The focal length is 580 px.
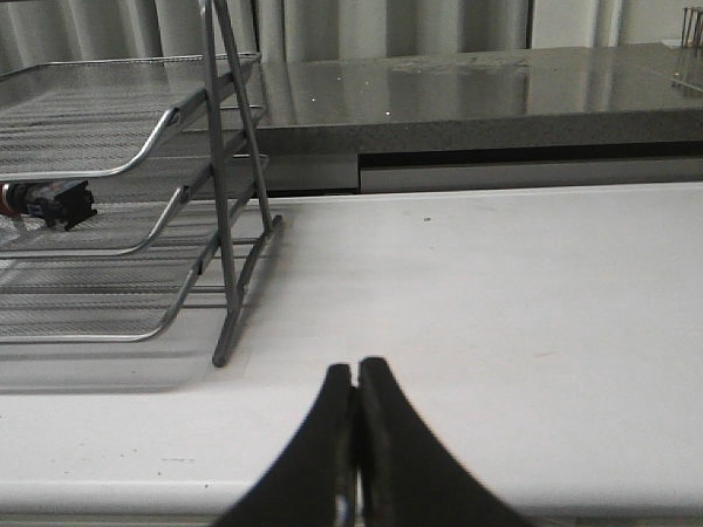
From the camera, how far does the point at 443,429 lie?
37.2 centimetres

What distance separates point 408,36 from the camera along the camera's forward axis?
152.6 centimetres

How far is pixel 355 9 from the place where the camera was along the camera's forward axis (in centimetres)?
147.1

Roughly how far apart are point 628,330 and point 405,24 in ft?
4.103

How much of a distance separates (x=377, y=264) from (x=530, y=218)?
19.8cm

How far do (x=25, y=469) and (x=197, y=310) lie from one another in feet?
0.613

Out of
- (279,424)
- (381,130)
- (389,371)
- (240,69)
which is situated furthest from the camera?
(381,130)

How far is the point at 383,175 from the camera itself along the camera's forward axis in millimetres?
746

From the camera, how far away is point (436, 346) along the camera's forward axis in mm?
451

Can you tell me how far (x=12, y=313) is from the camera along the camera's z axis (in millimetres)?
518

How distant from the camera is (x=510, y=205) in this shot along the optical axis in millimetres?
691

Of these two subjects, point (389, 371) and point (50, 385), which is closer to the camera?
point (389, 371)

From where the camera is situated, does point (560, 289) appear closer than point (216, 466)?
No

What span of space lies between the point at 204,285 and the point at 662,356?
381 mm

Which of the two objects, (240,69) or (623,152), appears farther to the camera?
(623,152)

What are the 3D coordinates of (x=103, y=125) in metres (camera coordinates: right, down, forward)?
(-0.219, -0.122, 0.510)

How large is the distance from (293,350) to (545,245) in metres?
0.295

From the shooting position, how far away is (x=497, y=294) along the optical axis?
1.684ft

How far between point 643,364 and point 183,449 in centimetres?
32.2

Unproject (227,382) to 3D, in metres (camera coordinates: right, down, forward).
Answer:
(-0.090, 0.087, 0.426)

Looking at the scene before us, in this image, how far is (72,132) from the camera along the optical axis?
48.9 cm

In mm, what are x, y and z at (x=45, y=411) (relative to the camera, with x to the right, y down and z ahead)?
(-214, 103, 410)

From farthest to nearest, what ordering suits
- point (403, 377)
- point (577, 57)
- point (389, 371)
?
point (577, 57), point (403, 377), point (389, 371)
